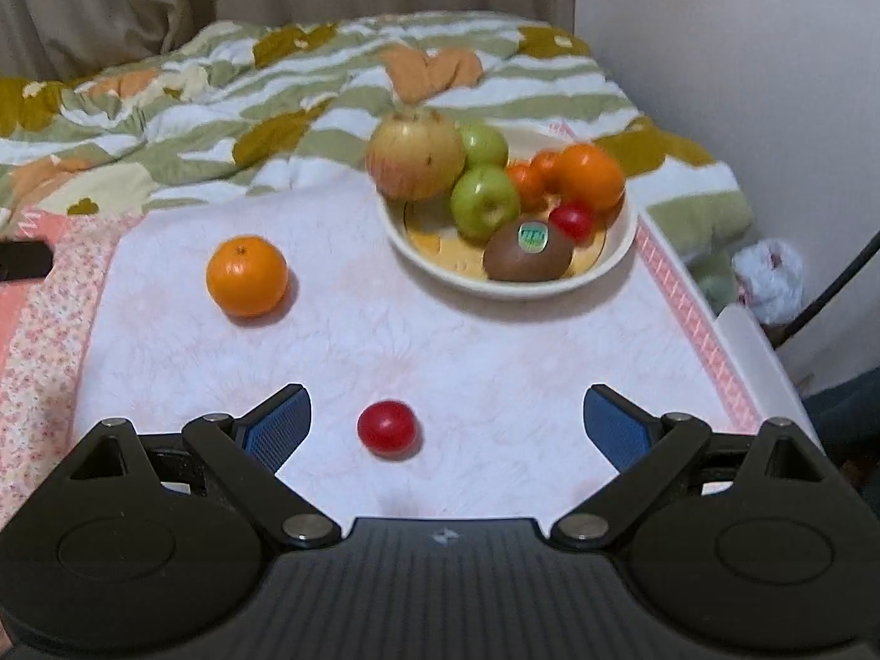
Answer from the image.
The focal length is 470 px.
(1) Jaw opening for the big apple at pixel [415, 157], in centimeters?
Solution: Roughly 7.3 cm
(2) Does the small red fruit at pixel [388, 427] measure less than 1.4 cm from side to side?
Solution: Nope
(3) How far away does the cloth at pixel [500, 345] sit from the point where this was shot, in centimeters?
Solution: Roughly 30.9 cm
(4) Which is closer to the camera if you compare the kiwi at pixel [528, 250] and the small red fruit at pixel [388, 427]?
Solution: The small red fruit
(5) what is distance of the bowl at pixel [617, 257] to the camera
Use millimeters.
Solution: Roughly 312 mm
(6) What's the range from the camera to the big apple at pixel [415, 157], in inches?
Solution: Roughly 12.4 in
